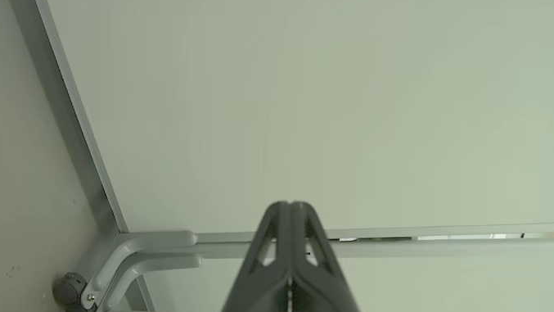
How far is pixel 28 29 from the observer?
2.462 feet

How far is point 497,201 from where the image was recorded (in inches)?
32.66

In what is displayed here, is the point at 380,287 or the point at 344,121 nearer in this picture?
the point at 344,121

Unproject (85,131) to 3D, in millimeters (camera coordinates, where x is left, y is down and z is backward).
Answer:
(383, -49, -803)

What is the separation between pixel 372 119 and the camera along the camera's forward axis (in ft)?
2.486

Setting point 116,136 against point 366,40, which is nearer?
point 366,40

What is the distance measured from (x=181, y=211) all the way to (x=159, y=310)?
1.147 feet

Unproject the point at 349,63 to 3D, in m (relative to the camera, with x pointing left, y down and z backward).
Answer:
(-0.126, -0.160, -0.711)

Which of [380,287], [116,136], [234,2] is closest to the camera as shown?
[234,2]

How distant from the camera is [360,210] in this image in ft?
2.816

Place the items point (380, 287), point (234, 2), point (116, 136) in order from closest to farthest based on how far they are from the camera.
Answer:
point (234, 2)
point (116, 136)
point (380, 287)

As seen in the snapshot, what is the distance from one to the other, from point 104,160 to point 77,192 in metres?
0.110

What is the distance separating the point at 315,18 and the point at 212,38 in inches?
7.00

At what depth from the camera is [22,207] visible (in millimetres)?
699

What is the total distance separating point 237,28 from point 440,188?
1.675ft

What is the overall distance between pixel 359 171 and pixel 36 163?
626mm

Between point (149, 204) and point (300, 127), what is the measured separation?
0.383 meters

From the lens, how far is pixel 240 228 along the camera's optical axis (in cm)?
90.1

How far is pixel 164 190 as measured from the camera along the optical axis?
0.862 meters

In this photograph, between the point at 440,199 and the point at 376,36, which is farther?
the point at 440,199

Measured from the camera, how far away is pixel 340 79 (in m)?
0.725

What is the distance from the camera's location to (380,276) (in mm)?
925

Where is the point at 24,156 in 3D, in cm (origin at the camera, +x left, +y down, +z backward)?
(45.6, 0.1, -71.6)
